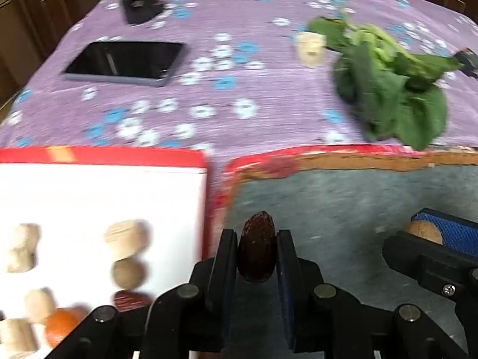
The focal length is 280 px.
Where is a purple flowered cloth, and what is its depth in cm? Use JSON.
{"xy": [259, 77], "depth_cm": 28.8}
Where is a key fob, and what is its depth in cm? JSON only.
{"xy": [472, 63], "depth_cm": 31.2}
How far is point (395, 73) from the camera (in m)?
0.237
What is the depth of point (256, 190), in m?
0.201
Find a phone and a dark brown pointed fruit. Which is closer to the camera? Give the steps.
Phone: at (126, 69), depth ≈ 28.5 cm
Dark brown pointed fruit: at (255, 252), depth ≈ 11.4 cm
Depths: 11.4 < 28.5
Closer to the camera: dark brown pointed fruit
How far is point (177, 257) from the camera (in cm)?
17.9
